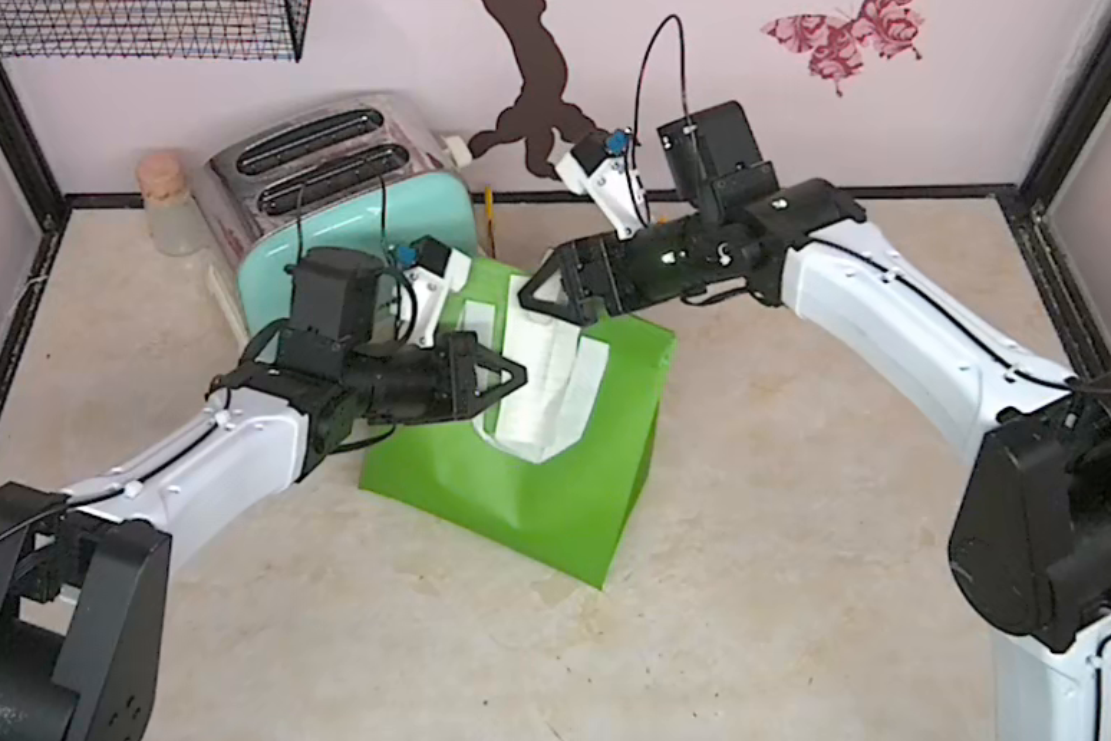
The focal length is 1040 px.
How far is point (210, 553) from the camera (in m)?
0.57
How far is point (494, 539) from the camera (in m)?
0.90
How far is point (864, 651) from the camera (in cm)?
89.0
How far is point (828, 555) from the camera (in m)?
0.94
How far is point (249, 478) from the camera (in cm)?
61.8
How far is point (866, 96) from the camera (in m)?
1.19
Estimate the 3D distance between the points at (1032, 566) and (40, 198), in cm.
109.4
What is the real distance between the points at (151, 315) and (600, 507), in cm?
55.5
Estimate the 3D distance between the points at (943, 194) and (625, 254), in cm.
61.9
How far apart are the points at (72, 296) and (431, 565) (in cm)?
51.4
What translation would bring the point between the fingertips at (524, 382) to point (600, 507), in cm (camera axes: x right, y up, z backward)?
6.3, -10.4, 0.9
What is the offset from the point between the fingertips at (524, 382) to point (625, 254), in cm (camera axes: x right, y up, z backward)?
7.7, 10.5, 6.9
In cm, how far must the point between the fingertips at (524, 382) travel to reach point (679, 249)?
18.3
